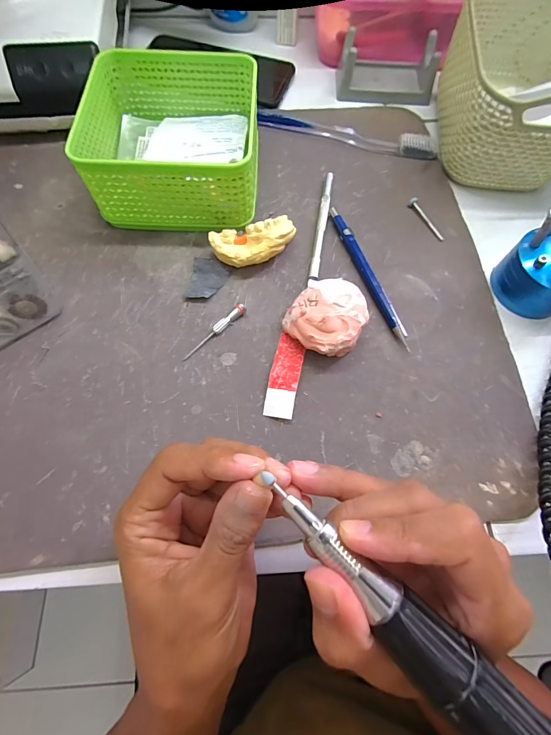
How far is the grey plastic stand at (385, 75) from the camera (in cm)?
35.9
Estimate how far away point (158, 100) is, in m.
0.259
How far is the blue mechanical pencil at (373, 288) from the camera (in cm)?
27.9
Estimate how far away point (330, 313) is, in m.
0.238
